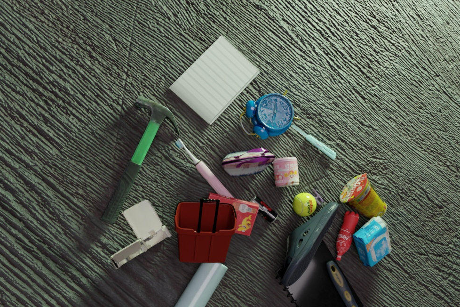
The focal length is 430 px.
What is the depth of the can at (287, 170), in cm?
117.0
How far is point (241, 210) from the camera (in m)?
1.109
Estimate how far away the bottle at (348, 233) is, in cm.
121.9
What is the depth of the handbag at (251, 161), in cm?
109.1
